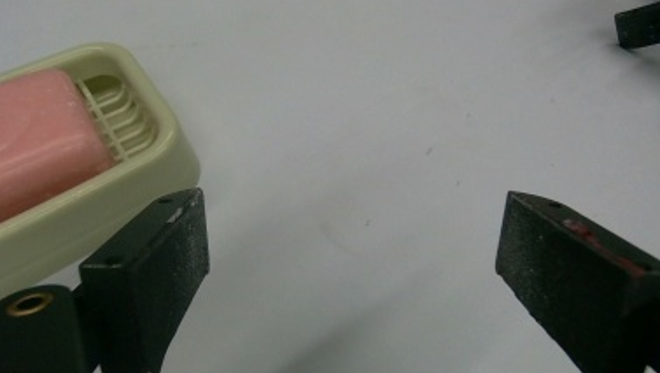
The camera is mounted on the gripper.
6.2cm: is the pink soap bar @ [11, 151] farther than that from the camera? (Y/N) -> Y
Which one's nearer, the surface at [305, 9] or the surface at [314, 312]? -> The closer one is the surface at [314, 312].
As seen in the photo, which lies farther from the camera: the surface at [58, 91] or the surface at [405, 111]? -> The surface at [405, 111] lies farther out.
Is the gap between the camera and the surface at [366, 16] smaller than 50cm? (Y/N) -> Y
